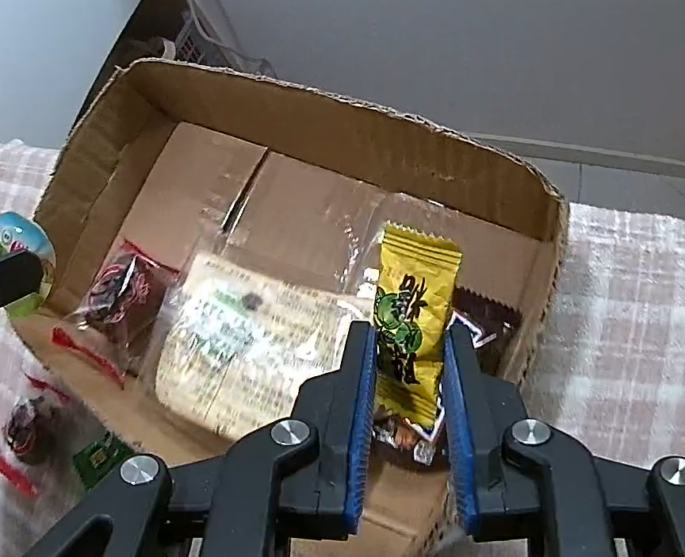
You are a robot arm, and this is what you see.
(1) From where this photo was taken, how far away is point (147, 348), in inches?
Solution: 9.2
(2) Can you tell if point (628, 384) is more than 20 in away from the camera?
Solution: no
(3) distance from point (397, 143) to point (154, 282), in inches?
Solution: 5.5
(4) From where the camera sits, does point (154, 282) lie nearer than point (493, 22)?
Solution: yes
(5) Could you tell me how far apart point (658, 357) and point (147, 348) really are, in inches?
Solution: 9.7
